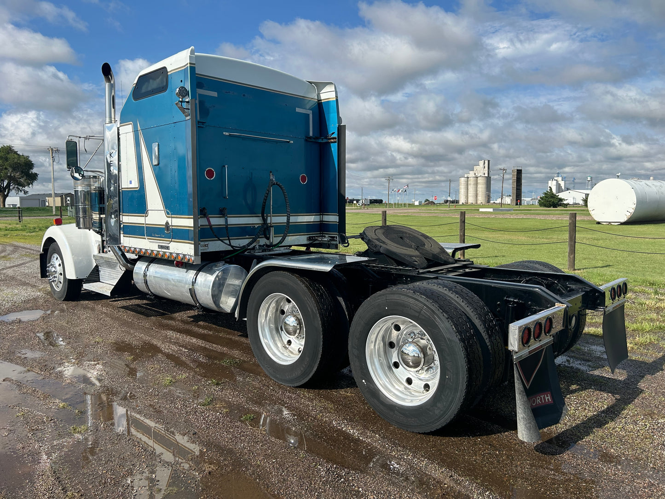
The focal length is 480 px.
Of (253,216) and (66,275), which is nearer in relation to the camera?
(253,216)

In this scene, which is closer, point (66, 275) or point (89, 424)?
point (89, 424)

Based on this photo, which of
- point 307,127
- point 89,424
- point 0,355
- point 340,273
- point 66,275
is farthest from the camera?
point 66,275

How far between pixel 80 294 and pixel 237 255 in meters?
4.57

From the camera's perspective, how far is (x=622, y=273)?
1095 centimetres

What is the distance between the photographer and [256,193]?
6348mm

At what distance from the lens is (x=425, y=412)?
138 inches

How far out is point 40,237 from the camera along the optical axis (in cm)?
2222

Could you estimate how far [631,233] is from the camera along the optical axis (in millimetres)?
22625

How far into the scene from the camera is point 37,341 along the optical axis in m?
6.20

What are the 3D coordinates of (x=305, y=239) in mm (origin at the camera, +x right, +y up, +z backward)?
(-394, 144, -6988)

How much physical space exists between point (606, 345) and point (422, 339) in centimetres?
171

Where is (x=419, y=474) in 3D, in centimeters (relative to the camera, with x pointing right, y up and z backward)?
(55, -144, -309)

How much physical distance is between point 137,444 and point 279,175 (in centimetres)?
397

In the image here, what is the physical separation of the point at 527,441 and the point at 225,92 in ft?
16.3

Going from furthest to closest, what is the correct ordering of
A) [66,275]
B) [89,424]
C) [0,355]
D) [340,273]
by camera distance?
[66,275]
[0,355]
[340,273]
[89,424]

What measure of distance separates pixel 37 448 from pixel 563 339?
14.6ft

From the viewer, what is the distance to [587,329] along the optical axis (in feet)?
21.6

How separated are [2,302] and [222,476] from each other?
7.49 meters

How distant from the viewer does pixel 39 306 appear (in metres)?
8.23

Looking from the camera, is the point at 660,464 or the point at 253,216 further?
the point at 253,216

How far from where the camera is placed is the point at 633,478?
3.03 m

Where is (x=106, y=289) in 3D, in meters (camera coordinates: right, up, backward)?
(-3.59, -0.63, -7.64)
